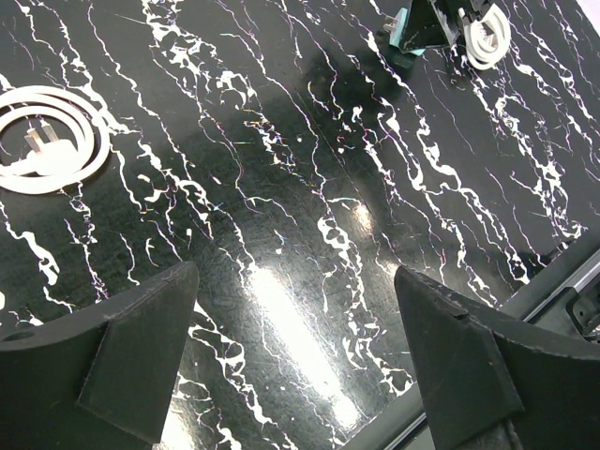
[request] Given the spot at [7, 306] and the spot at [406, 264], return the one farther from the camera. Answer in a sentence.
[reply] In terms of distance to the camera, between the spot at [7, 306] and the spot at [406, 264] the larger belongs to the spot at [406, 264].
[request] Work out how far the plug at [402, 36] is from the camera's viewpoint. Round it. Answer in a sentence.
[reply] The plug at [402, 36] is at a depth of 42 cm.
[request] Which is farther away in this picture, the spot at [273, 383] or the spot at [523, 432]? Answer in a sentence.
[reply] In terms of distance to the camera, between the spot at [273, 383] and the spot at [523, 432] the larger belongs to the spot at [273, 383].
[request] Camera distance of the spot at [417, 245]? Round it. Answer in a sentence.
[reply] In camera coordinates, the spot at [417, 245] has a depth of 42 cm.
